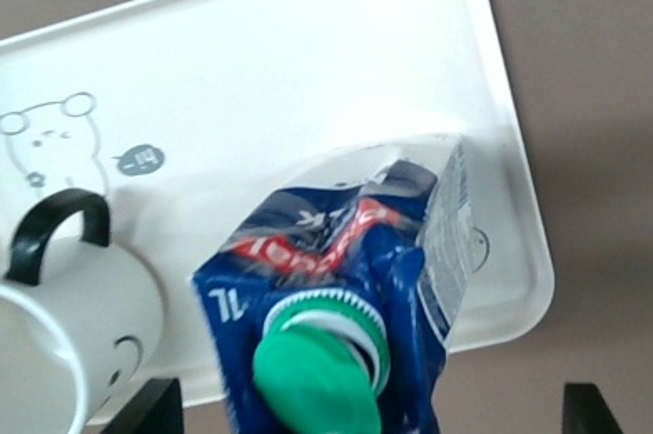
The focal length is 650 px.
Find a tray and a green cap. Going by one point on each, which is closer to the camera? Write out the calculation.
Tray: pixel (177, 102), depth ≈ 34.7 cm
Green cap: pixel (323, 349), depth ≈ 14.1 cm
Comparison: 14.1 < 34.7
Closer to the camera: green cap
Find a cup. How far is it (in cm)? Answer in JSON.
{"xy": [4, 358], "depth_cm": 33.5}
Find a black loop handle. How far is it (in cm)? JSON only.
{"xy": [62, 204], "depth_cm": 30.7}
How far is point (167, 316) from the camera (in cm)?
37.1
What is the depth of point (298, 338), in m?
0.143
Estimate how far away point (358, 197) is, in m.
0.193
